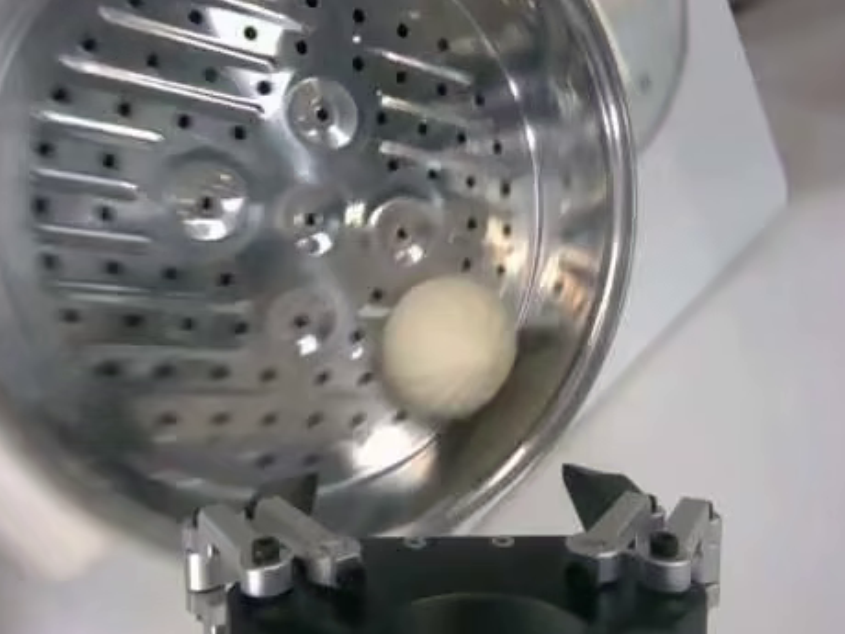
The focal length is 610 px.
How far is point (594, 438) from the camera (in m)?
0.58
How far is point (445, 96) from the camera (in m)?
0.33
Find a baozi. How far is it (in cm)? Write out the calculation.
Position in the image: (449, 346)
Endpoints: (400, 405), (493, 288)
Size in the image = √((493 − 400)² + (405 − 288)²) = 149 px
Physical size ≈ 8.1 cm
Depth = focal length × physical size ÷ size in the image = 610 × 8.1 ÷ 149 = 33.2 cm
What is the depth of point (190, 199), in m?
0.28
